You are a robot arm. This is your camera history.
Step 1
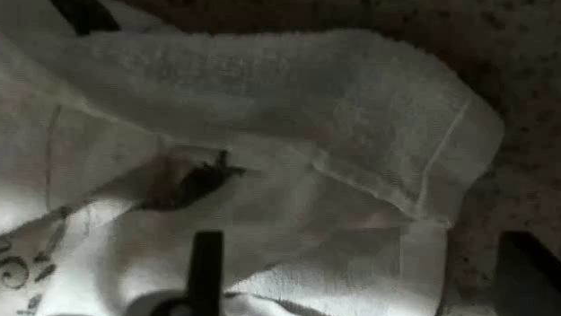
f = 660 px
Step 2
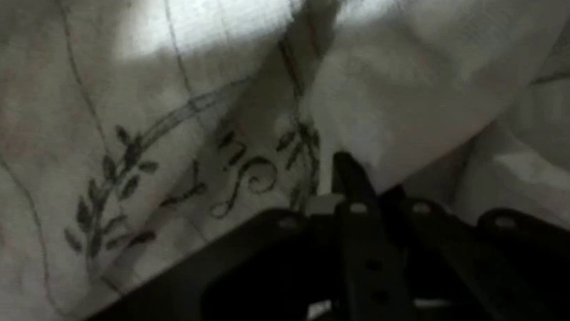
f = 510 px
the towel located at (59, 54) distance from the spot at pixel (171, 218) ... 72 mm.
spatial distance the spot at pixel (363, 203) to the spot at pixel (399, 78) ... 46 mm.
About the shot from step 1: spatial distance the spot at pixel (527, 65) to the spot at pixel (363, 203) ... 65 mm.
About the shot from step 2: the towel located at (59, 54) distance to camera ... 154 mm.
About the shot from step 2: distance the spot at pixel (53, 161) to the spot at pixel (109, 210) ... 24 mm.
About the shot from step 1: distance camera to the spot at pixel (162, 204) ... 231 mm.
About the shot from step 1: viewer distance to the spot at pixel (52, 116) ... 210 mm.
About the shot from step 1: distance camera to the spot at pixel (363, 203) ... 208 mm.
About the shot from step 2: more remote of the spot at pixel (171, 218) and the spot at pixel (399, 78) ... The spot at pixel (171, 218).
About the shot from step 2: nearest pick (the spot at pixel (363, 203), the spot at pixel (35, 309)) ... The spot at pixel (363, 203).
